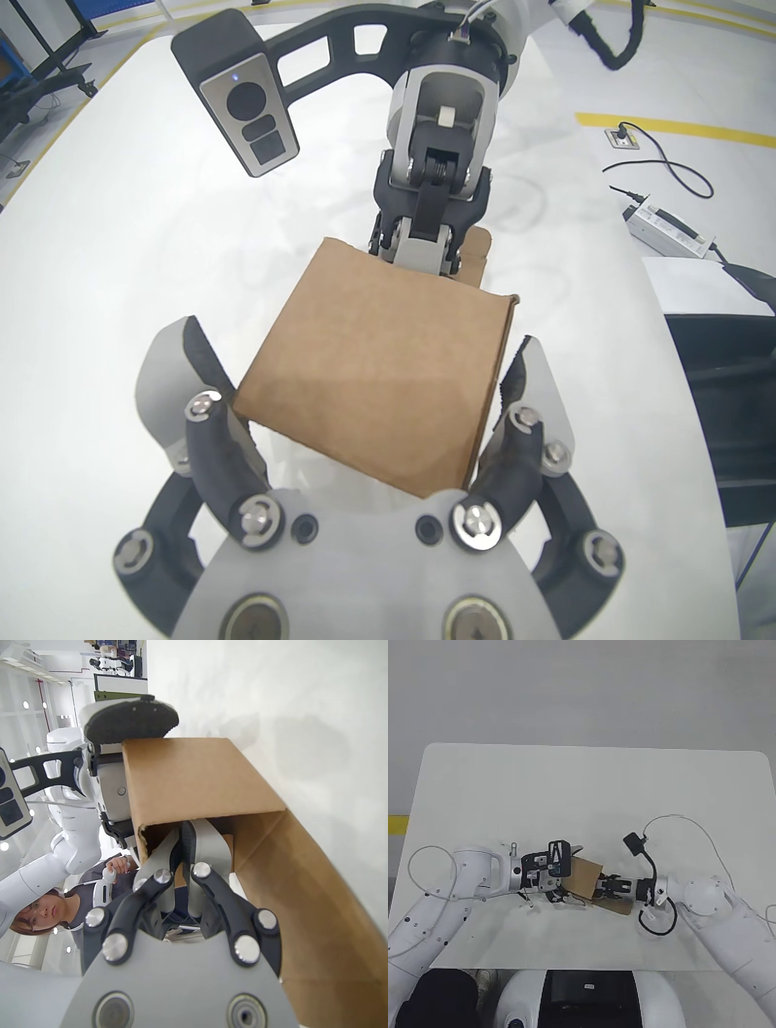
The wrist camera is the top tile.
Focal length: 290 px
Along the viewing direction, how far away is the carton @ <376, 377>?
A. 9.9 cm B. 2.9 cm C. 5.3 cm D. 1.5 cm

A

Along the viewing direction, how far away is pixel <560, 429>?
A. 8.5 cm B. 12.3 cm

A

Along the viewing direction, how far away is pixel <375, 386>?
A. 9.8 cm B. 18.7 cm C. 5.1 cm D. 35.9 cm

A

